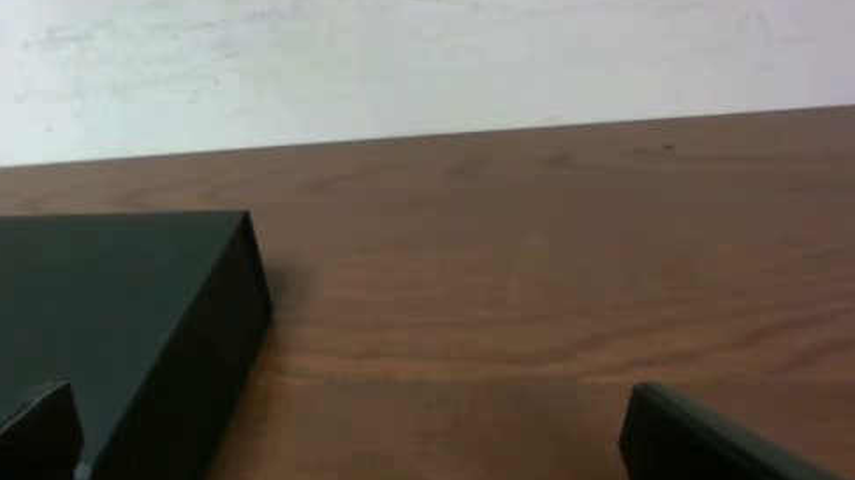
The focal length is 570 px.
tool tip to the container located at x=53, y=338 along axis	14.5 cm.
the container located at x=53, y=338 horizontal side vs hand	Left.
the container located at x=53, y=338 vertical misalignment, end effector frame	Down: 8.8 cm.
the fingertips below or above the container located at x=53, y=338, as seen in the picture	Below.
